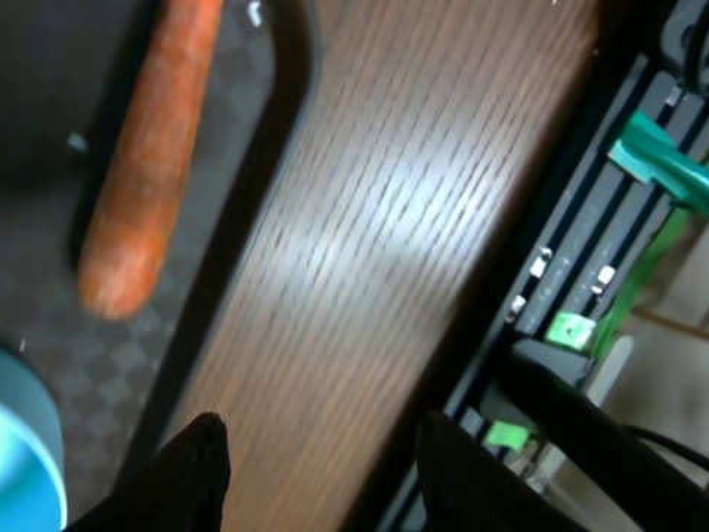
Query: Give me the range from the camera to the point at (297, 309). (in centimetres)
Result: About 21.5 centimetres
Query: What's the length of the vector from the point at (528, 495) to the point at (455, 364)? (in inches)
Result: About 7.2 inches
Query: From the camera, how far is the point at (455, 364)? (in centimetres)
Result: About 24.4 centimetres
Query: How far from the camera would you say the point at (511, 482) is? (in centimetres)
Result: About 6.8 centimetres
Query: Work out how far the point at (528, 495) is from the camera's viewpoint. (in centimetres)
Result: About 6.4 centimetres
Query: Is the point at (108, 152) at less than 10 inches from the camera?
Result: Yes
